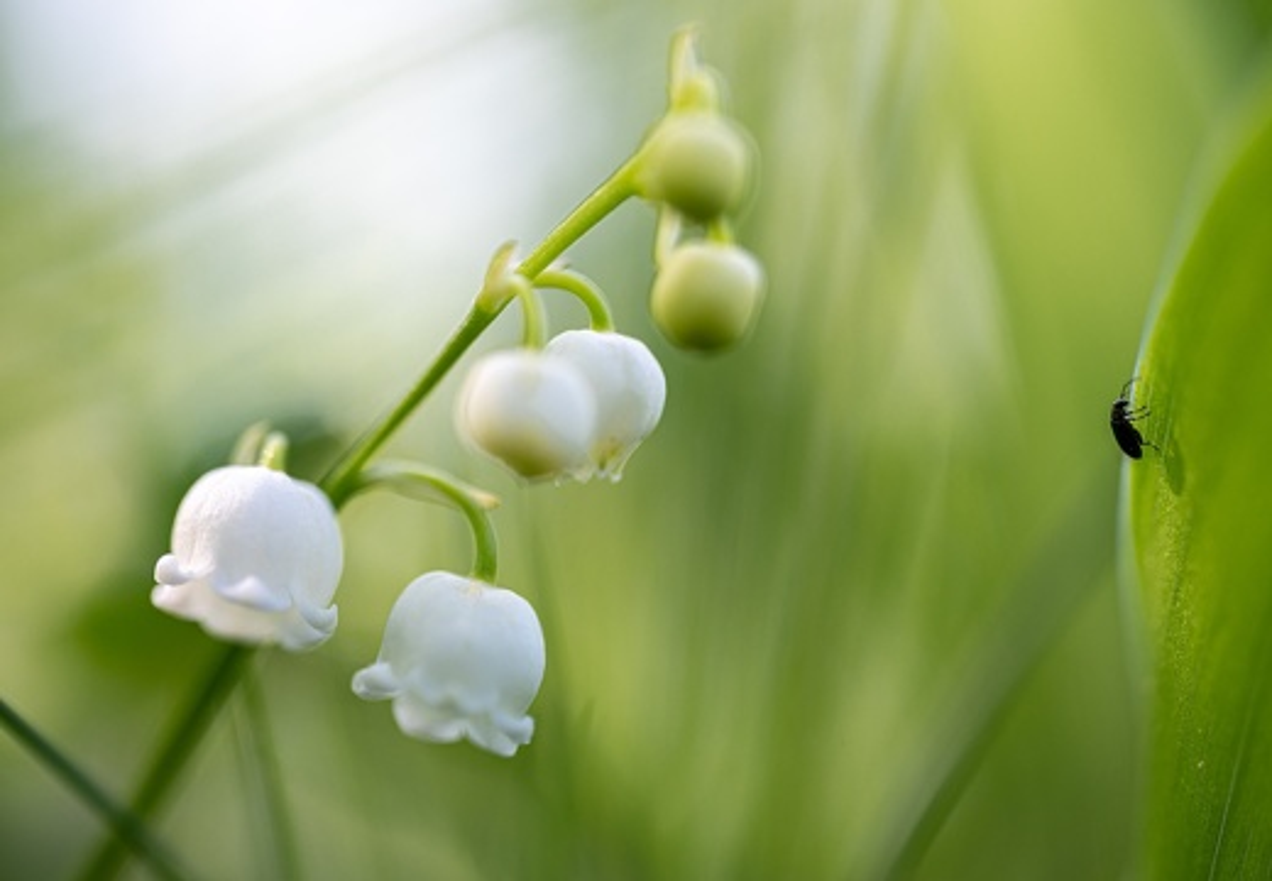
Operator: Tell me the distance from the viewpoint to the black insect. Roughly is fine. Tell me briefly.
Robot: 11 cm.
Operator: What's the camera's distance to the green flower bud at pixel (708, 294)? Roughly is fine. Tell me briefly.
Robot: The camera is 9 cm from the green flower bud at pixel (708, 294).
